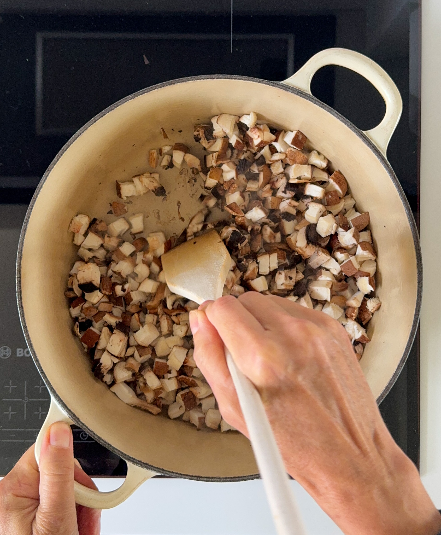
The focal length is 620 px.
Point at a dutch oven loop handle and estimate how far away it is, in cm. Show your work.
Location: (91, 493)
Edge pixels: (42, 425), (126, 498)
Size in pixels = √((126 - 42)² + (498 - 425)²) = 111 px
Actual size ≈ 6.7 cm
Depth = focal length · actual size / size in pixels = 620 · 6.7 / 111 = 37.4 cm
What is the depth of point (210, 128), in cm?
44.8
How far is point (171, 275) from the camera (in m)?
0.433
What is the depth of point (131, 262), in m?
0.454
